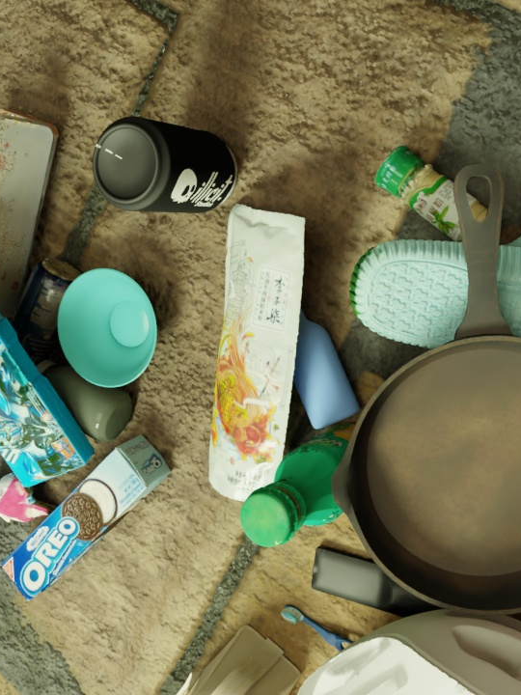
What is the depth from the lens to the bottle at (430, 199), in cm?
76.6
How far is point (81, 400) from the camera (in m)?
0.918
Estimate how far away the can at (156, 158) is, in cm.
81.6
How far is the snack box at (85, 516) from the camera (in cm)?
96.8
